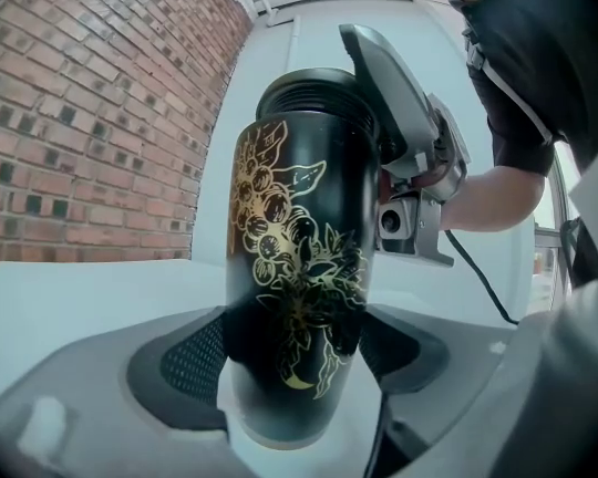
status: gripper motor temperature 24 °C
Q: distance between pixel <323, 117> and the black travel cup near <300, 279>? [centimetres] Use a full sentence. Measured point to point, pixel <323, 117> and the black travel cup near <300, 279> are 8.3 cm apart.
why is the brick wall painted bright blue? it isn't, the bricks are reddish brown.
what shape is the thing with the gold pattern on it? it's roughly a tall cylinder with a round, open threaded top.
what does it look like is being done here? it looks like a gripper is picking up or holding a decorated bottle or cup.
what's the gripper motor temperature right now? 24 °c
